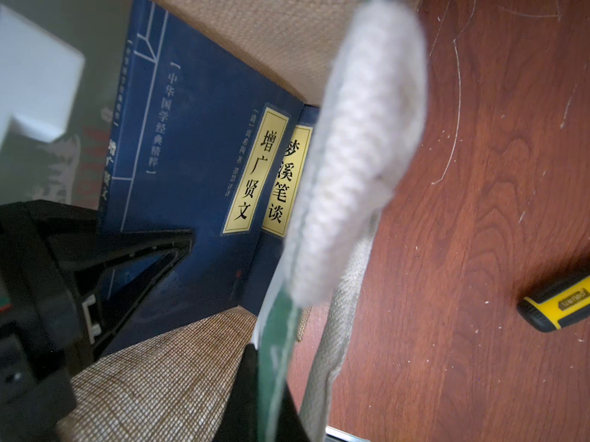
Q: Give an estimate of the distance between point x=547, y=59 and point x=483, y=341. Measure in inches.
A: 9.1 in.
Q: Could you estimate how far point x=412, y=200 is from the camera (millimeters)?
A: 253 mm.
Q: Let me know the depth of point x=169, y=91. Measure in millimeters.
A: 123 mm.
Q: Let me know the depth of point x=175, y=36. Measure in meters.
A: 0.114 m.
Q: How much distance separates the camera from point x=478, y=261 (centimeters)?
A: 25.0 cm.
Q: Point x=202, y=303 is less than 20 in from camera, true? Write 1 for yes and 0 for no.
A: 1
